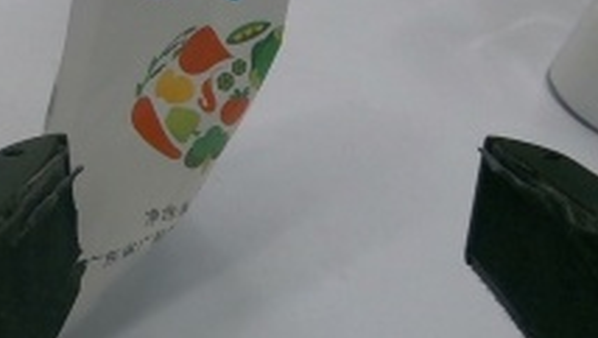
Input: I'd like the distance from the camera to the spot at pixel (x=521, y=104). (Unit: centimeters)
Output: about 31 cm
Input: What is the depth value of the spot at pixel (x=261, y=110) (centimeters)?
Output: about 25 cm
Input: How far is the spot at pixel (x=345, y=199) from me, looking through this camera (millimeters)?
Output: about 229 mm
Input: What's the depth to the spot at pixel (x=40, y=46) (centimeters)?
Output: about 25 cm
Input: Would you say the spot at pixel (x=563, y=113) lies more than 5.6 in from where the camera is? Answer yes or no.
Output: yes
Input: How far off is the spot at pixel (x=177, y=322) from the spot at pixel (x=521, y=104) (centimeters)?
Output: about 21 cm
